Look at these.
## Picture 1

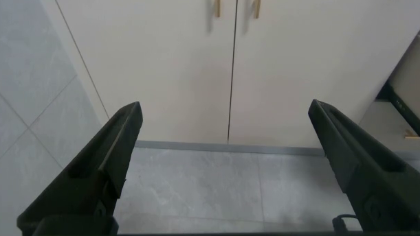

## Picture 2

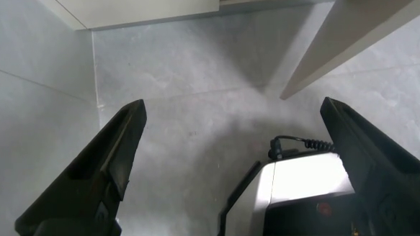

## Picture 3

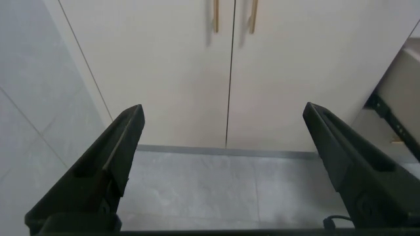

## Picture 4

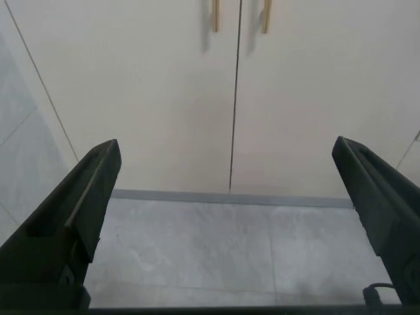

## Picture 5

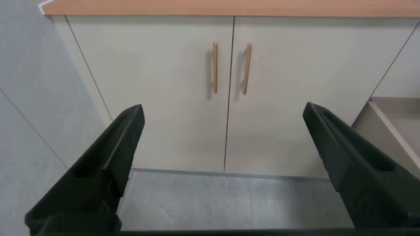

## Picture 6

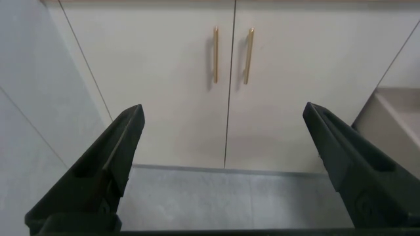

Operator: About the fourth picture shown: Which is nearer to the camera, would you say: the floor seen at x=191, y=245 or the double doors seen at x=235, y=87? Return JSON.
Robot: {"answer": "double doors"}
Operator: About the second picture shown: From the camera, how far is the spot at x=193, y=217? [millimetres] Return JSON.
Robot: {"answer_mm": 729}
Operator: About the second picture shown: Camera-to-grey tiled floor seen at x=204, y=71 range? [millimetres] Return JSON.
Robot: {"answer_mm": 790}
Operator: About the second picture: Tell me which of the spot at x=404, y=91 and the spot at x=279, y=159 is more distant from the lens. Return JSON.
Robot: {"answer": "spot at x=404, y=91"}
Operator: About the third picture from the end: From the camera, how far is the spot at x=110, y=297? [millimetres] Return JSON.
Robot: {"answer_mm": 693}
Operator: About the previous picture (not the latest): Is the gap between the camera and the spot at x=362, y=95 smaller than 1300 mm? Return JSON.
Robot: {"answer": true}
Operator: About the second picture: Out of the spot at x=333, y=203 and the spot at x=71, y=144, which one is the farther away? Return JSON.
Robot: {"answer": "spot at x=71, y=144"}
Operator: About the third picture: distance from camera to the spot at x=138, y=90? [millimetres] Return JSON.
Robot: {"answer_mm": 642}
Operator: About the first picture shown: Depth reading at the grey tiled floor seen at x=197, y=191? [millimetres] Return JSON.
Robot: {"answer_mm": 775}
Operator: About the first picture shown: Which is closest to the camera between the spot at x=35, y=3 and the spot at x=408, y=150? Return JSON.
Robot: {"answer": "spot at x=35, y=3"}
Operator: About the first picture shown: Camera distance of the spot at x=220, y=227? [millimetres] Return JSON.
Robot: {"answer_mm": 690}
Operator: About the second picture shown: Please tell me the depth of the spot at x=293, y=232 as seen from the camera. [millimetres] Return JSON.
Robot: {"answer_mm": 490}
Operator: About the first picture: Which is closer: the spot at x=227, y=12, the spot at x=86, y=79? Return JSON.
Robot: {"answer": "spot at x=227, y=12"}
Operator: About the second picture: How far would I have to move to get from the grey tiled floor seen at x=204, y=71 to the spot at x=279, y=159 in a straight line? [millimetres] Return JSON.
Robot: {"answer_mm": 409}
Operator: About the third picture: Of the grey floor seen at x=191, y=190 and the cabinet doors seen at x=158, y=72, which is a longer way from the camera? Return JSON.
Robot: {"answer": "grey floor"}
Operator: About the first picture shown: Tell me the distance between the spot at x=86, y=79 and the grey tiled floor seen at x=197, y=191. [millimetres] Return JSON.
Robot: {"answer_mm": 500}
